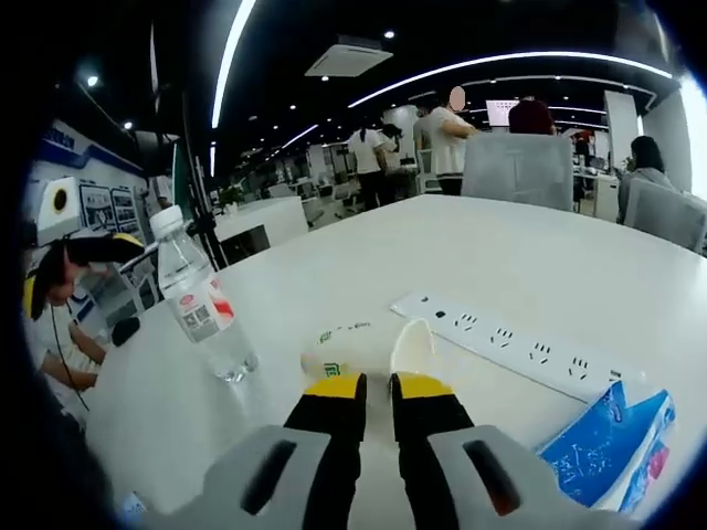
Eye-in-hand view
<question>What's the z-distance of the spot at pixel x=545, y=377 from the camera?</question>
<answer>Approximately 147 mm.</answer>
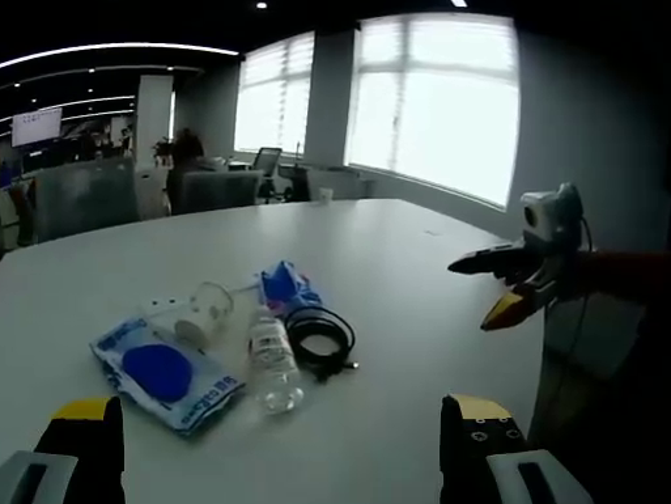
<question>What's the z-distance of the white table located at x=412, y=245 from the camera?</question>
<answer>Approximately 986 mm.</answer>
